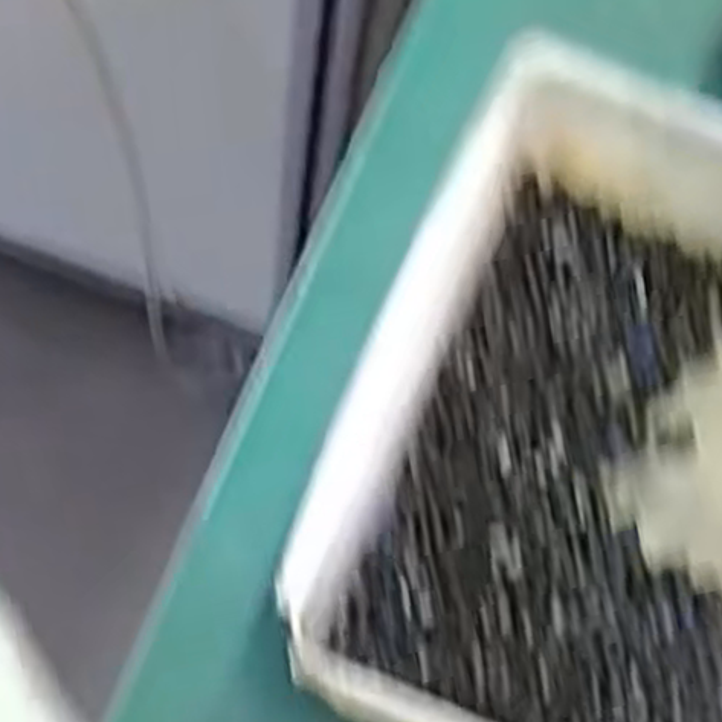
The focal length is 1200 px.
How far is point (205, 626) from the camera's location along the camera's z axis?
32.8 centimetres

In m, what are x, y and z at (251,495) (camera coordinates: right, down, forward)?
(-0.032, 0.040, 0.350)

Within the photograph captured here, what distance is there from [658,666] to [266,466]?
0.126m

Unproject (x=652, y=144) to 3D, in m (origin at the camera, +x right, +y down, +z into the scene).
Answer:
(0.086, -0.063, 0.362)

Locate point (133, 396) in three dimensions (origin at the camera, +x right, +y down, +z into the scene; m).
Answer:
(-0.199, 0.032, 1.052)

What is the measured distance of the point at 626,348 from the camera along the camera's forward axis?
374 mm

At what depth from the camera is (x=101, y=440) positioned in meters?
1.056

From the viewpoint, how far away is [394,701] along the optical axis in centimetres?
27.3

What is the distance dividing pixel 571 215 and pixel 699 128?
0.052 meters

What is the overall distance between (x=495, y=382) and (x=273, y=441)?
2.70 inches

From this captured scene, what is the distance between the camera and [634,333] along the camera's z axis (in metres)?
0.377

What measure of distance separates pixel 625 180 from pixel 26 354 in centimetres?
78.0

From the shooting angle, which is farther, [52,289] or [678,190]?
[52,289]

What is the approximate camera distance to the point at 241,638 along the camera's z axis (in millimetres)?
328

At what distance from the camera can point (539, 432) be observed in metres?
0.351

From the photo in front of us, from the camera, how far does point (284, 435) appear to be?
36.6cm

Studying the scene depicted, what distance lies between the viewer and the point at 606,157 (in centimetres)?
37.1

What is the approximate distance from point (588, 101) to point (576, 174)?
0.028 m

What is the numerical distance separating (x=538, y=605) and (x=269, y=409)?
0.101m
